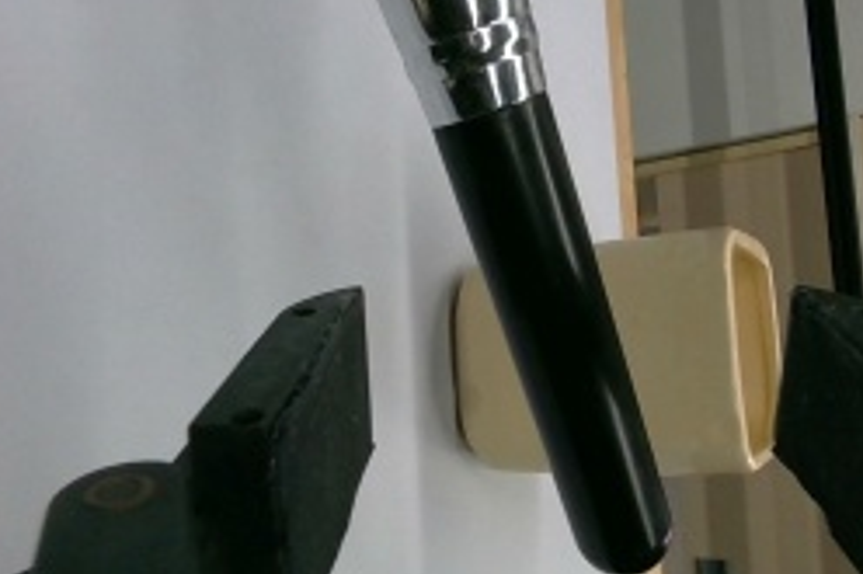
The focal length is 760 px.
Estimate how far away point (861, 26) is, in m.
1.341
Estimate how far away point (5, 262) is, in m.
0.154
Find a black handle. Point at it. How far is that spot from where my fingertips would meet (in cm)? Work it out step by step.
Where the fingertips would meet: at (573, 338), depth ≈ 11.2 cm
Black handle: at (502, 147), depth ≈ 9.9 cm
Ahead = object depth − fingertip depth = 9.9 − 11.2 = -1.3 cm
Right of the fingertips ≈ -1.0 cm
Down from the fingertips ≈ -2.6 cm
Distance = √(ahead² + right² + down²) = √((-1.3)² + (-1.0)² + (-2.6)²) = 3.1 cm
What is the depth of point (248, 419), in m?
0.069
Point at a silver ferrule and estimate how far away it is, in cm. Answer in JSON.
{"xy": [457, 8], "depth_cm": 9.3}
